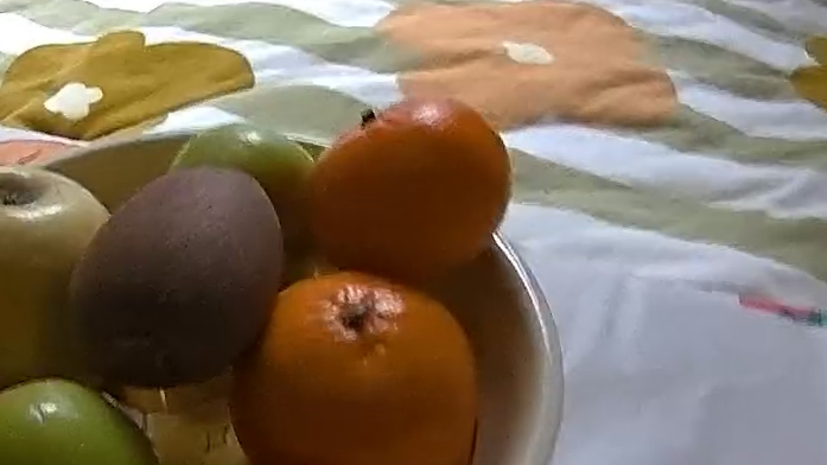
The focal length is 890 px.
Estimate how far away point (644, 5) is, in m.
0.868
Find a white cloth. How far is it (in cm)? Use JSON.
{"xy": [712, 412], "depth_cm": 24.9}
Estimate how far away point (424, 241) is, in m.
0.225
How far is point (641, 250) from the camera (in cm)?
57.6
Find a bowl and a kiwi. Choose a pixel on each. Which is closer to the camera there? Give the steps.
Bowl: at (495, 294), depth ≈ 24.0 cm
Kiwi: at (172, 290), depth ≈ 19.5 cm
Compare the depths: 19.5 < 24.0
Closer to the camera: kiwi
